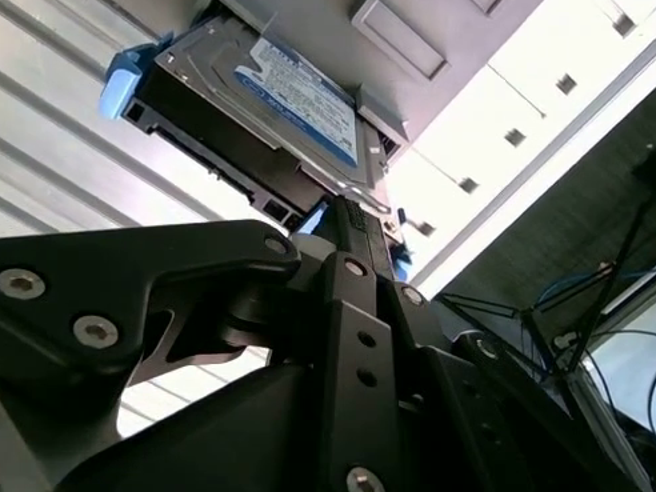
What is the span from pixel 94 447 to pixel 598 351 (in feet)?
4.657

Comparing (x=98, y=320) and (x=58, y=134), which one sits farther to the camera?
(x=58, y=134)

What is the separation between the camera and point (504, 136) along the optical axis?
0.328 m

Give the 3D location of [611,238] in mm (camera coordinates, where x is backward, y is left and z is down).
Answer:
(-1291, -685, -19)

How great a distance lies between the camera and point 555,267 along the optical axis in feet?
4.376

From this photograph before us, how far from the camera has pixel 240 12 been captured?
25.1cm

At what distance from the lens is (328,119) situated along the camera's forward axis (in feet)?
0.758

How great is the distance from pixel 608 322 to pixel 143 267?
4.434ft

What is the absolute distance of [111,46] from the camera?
0.302 m

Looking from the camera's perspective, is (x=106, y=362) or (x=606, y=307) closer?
(x=106, y=362)

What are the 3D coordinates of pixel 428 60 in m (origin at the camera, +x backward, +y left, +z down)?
(-0.291, -0.054, -0.100)

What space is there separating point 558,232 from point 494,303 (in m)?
0.227

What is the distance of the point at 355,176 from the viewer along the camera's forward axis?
199 millimetres

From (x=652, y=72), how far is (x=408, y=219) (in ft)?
0.531

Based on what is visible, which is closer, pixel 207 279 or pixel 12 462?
pixel 12 462

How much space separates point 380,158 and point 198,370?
0.840 feet

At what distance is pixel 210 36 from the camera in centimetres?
20.5

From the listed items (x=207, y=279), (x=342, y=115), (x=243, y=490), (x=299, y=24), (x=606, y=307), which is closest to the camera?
(x=243, y=490)

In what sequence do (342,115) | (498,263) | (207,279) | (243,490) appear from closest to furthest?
(243,490)
(207,279)
(342,115)
(498,263)

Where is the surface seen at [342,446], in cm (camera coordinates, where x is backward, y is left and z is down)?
(-6.9, -0.2, 2.7)

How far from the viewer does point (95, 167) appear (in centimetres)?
33.7

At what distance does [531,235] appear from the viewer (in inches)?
50.81

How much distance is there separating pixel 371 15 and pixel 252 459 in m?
0.260
